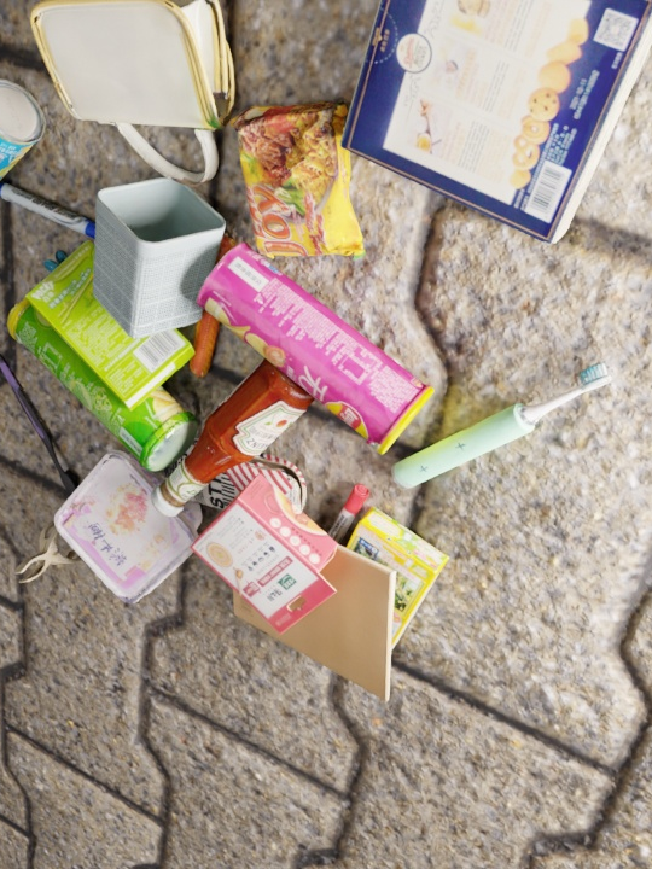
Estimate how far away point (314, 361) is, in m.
0.92
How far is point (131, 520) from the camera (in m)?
1.18
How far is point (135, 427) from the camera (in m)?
1.07
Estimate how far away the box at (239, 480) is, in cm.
110.3
